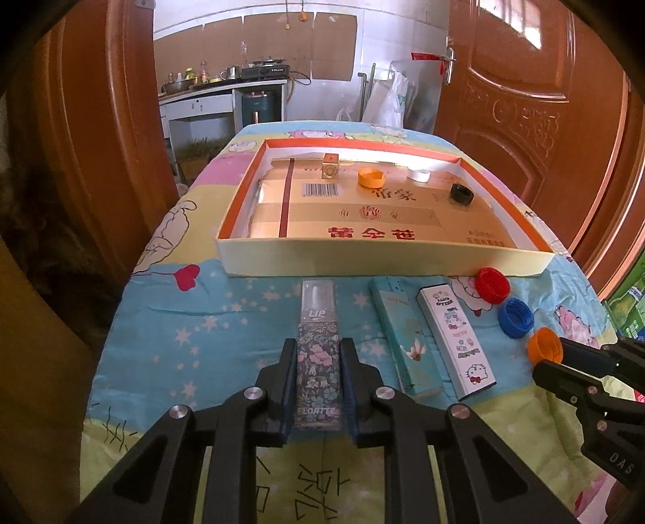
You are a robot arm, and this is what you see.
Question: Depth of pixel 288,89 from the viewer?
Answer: 134.7 centimetres

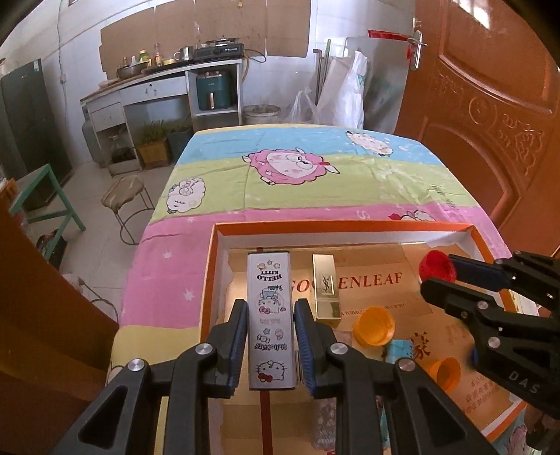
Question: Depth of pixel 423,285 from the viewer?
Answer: 12.4 centimetres

